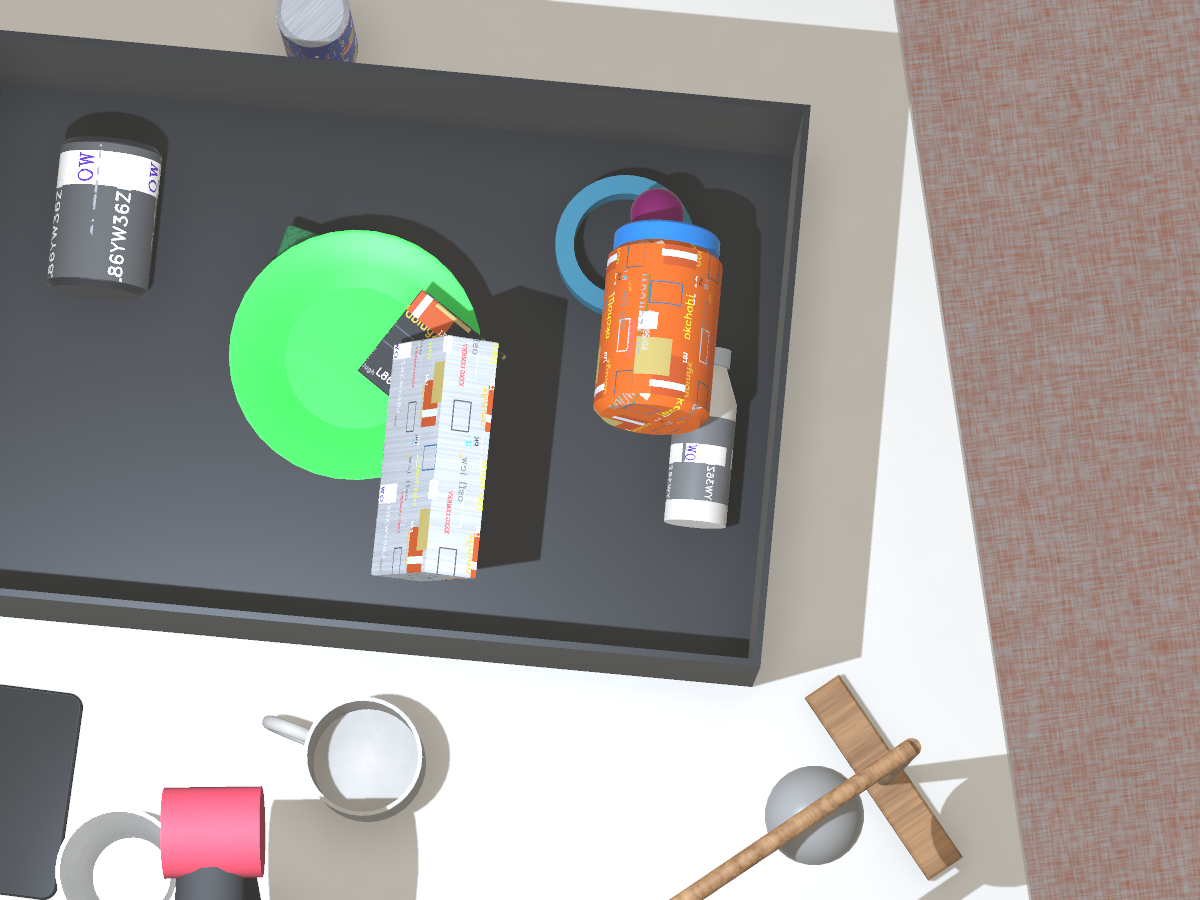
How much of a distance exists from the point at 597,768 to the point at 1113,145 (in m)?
1.078

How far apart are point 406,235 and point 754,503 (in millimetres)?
325

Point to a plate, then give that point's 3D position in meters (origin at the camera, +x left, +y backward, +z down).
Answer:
(326, 343), at (0.200, -3.487, -0.078)

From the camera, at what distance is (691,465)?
3467 mm

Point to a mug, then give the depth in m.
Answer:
(360, 757), 3.482 m

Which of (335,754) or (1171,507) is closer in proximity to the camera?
(335,754)

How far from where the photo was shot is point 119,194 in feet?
11.368

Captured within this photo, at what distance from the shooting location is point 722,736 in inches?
137.33

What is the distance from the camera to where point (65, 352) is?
3522 millimetres

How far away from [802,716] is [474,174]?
46.9cm

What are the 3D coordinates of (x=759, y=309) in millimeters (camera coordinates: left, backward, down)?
(-118, -3527, -104)

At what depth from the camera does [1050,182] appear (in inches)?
169.69

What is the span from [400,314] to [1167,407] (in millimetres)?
1030

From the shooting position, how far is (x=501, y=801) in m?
3.482

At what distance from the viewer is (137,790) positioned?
348.2 cm

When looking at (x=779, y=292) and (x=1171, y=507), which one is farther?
(x=1171, y=507)

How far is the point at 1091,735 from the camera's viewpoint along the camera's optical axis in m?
4.244

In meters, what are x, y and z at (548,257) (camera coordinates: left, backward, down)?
(0.038, -3.532, -0.142)
